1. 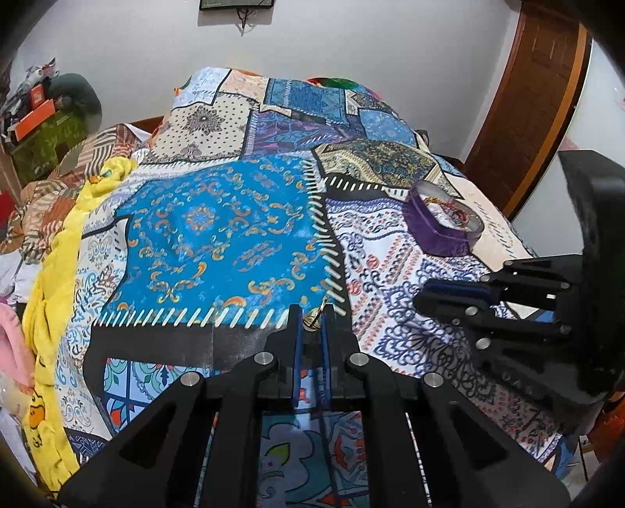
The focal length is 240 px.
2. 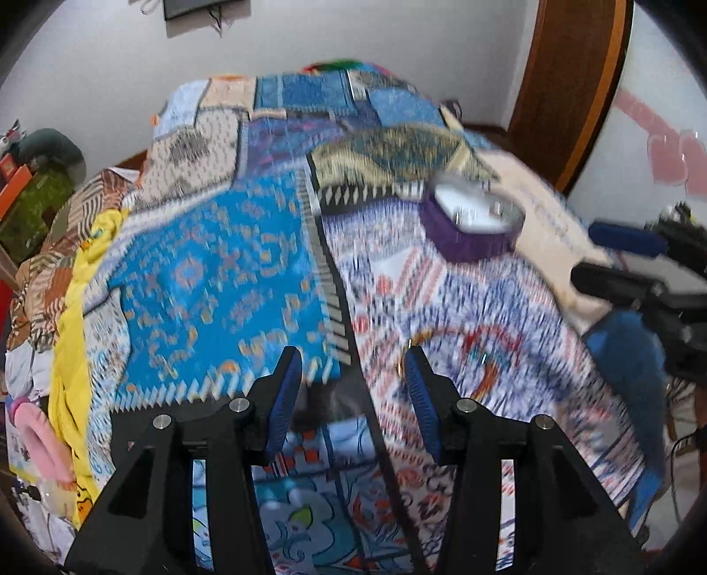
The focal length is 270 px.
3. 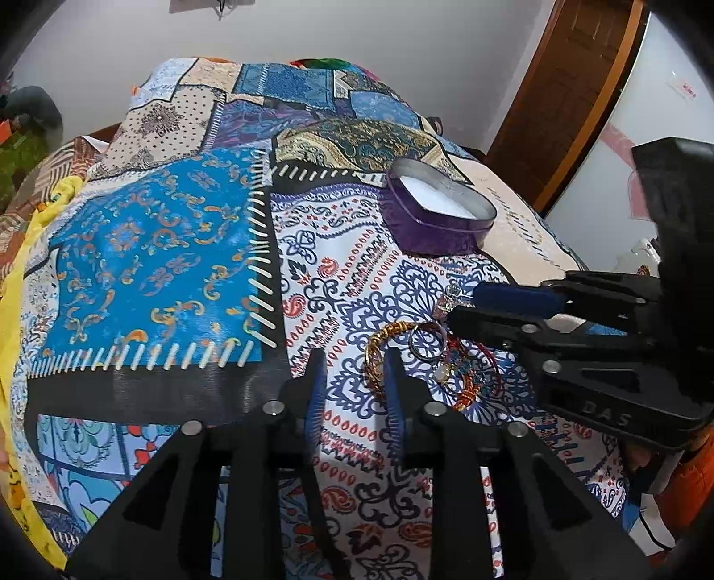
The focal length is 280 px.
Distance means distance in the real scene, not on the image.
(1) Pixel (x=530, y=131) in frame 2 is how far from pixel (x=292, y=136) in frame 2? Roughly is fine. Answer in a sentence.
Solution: My estimate is 202 cm.
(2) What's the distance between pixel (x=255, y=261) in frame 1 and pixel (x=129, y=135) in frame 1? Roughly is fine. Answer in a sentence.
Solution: It's about 91 cm.
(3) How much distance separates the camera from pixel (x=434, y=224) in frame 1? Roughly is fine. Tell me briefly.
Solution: Somewhere near 20 cm.
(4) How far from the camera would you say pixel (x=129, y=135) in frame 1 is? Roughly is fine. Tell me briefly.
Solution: 63 cm.
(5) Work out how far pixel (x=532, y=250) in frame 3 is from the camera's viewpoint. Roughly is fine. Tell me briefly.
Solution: Roughly 25 cm from the viewpoint.
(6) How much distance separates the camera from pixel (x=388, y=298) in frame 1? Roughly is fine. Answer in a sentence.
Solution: It's 19 cm away.
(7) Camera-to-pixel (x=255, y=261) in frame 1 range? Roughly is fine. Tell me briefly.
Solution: 18 cm or so.
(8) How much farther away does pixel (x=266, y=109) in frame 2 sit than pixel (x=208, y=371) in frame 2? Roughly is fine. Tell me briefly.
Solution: Roughly 36 cm.
